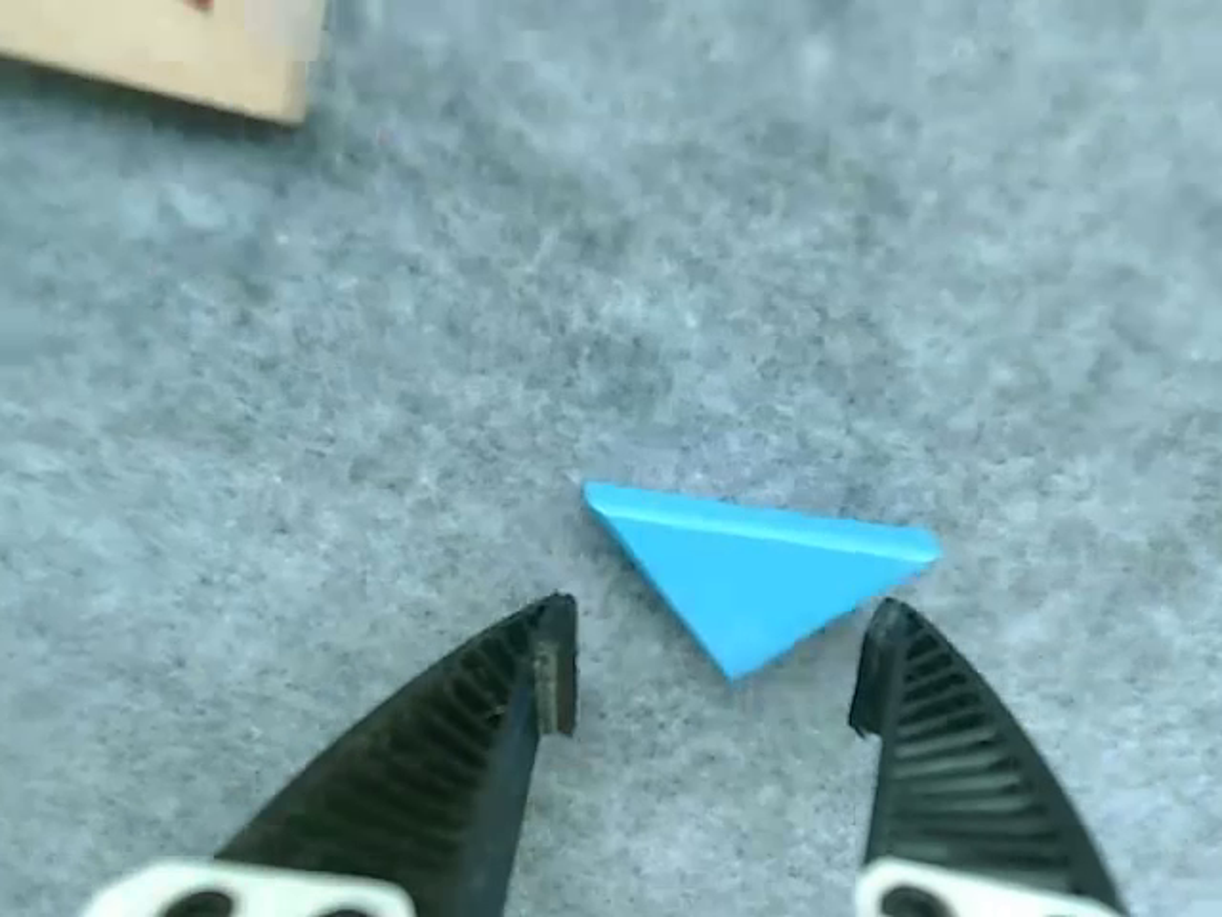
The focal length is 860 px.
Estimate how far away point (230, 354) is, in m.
0.112
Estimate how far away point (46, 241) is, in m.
0.107
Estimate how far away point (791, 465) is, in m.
0.117
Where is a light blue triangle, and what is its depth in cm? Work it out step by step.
Pixel: (757, 568)
Edge pixels: (738, 678), (763, 509)
Size in pixels = √((763 − 738)² + (678 − 509)²) = 171 px
Physical size ≈ 2.4 cm
Distance = focal length × physical size / size in pixels = 860 × 2.4 / 171 = 12.1 cm
